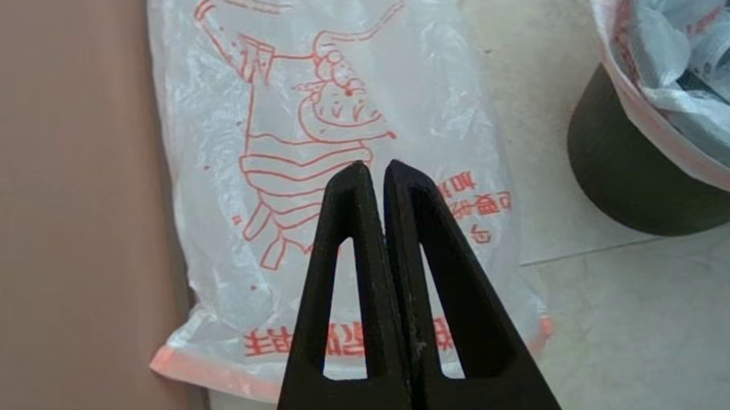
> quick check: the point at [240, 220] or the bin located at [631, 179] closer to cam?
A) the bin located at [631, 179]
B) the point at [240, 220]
B
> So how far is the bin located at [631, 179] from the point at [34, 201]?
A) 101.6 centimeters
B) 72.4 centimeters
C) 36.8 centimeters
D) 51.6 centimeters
D
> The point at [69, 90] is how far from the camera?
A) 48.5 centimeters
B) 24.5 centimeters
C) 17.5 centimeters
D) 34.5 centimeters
A
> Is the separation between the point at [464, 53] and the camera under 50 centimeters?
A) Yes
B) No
B
